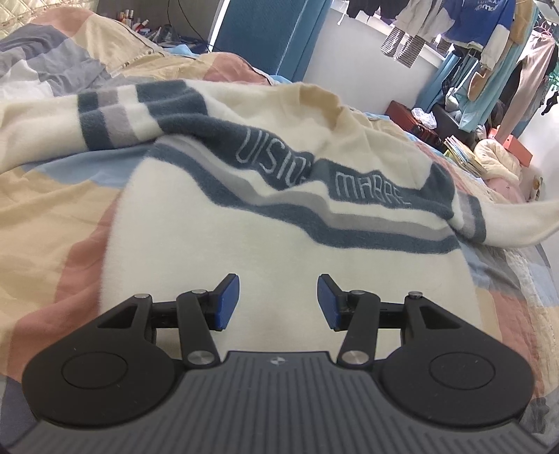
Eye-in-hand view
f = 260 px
(1) Which has the lower depth value, the sweater at pixel 279,244 or pixel 434,188?
Solution: The sweater at pixel 279,244.
(2) Depth reading at pixel 192,200 in cm?
Solution: Approx. 22.6 centimetres.
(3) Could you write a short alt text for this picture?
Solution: A black gripper hovers over a cream striped top spread out on a bed with a striped cover.
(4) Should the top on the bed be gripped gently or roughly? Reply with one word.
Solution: Gently
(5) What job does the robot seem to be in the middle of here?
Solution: Handling or folding laundry
(6) Please report the distance between the lens and pixel 313,233. Give it in cm.
Solution: Approx. 28.9 centimetres.
(7) distance from camera to pixel 273,29 in cm?
Solution: Approx. 105.9 centimetres.
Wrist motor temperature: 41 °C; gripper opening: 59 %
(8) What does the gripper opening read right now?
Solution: The gripper opening reads 59 %.
